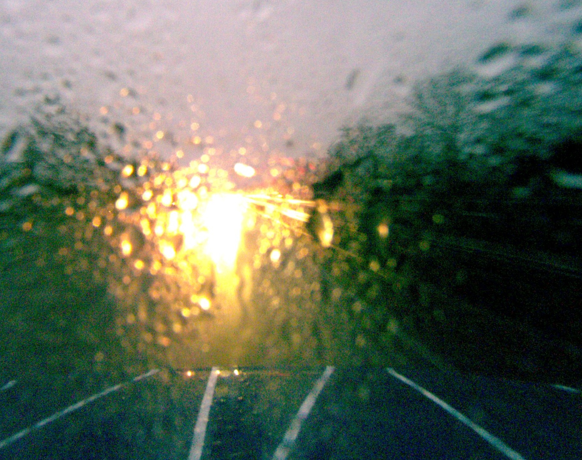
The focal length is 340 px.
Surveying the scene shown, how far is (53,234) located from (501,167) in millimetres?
32492

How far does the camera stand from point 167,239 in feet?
39.6

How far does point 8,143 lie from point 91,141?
767cm

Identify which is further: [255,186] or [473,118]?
[255,186]

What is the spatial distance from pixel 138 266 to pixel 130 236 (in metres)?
6.06

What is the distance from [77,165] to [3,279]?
30291 millimetres

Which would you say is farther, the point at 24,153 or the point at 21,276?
the point at 24,153

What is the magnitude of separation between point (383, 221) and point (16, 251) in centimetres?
1074

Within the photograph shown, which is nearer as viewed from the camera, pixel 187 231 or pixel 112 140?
pixel 187 231

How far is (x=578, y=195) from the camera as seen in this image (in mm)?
24038

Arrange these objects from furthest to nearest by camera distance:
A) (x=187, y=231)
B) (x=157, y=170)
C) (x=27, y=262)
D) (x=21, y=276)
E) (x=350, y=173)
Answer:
(x=157, y=170) → (x=350, y=173) → (x=187, y=231) → (x=27, y=262) → (x=21, y=276)

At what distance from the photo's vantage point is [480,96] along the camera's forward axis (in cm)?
3116

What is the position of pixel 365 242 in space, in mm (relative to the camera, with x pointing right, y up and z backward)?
(1394, -214, -7406)

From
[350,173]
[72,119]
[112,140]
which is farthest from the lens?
[350,173]

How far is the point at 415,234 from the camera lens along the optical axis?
825cm

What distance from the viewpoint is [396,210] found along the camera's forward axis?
9.17 metres

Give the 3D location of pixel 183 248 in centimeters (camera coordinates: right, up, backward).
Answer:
(-337, -57, -1011)

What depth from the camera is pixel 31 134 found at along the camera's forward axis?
27704mm

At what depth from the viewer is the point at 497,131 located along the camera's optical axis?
27.8 meters

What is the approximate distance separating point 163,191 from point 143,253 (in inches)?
2239

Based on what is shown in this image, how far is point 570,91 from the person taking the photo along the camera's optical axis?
24.7m

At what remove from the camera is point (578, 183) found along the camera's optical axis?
22.8 metres

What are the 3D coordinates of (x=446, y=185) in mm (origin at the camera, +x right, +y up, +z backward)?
(12878, 4067, -32825)
